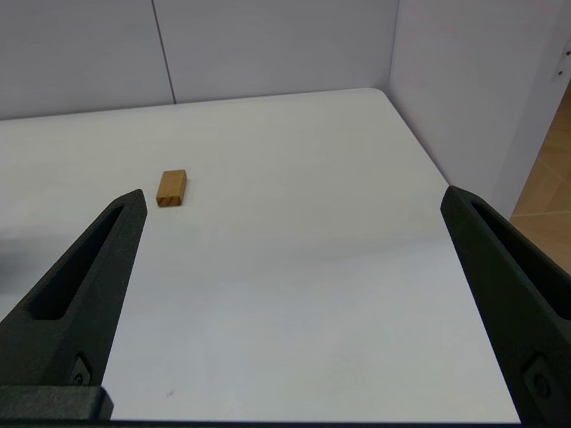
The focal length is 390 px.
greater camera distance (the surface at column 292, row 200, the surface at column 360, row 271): the surface at column 292, row 200
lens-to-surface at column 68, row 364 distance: 7.0 cm
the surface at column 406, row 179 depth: 47.1 cm
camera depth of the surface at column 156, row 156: 54.3 cm
